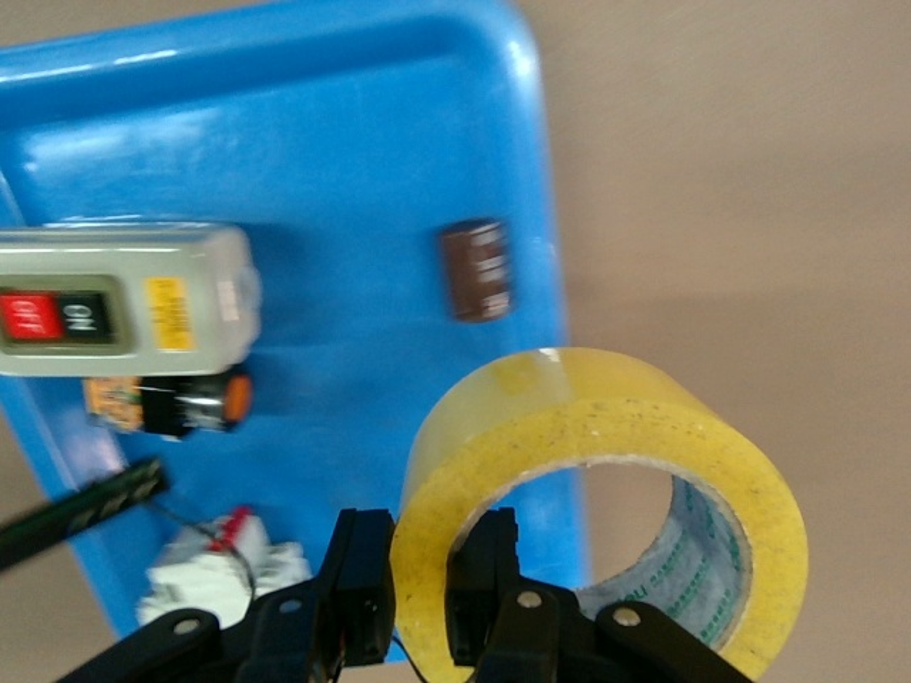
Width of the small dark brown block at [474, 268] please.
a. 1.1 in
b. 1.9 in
a
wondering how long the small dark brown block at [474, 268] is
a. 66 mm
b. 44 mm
b
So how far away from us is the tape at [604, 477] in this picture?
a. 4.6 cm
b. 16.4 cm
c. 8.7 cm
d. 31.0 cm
d
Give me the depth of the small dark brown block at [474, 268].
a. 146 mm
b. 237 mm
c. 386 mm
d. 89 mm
b
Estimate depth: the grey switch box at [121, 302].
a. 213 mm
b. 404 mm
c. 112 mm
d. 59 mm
a
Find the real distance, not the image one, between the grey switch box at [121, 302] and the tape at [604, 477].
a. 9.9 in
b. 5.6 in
a
